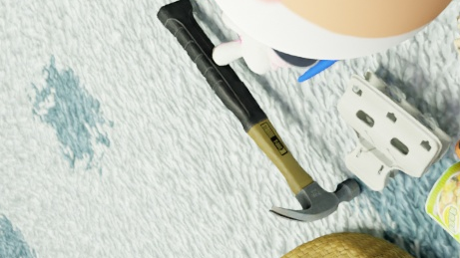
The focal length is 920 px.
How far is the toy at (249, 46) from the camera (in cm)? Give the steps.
Edges: (222, 15), (292, 66)
Actual size ≈ 10.4 cm
Apparent size = √((292 − 222)² + (66 − 15)²) = 87 px
Distance from the camera = focal length × actual size / apparent size = 920 × 10.4 / 87 = 110.0 cm
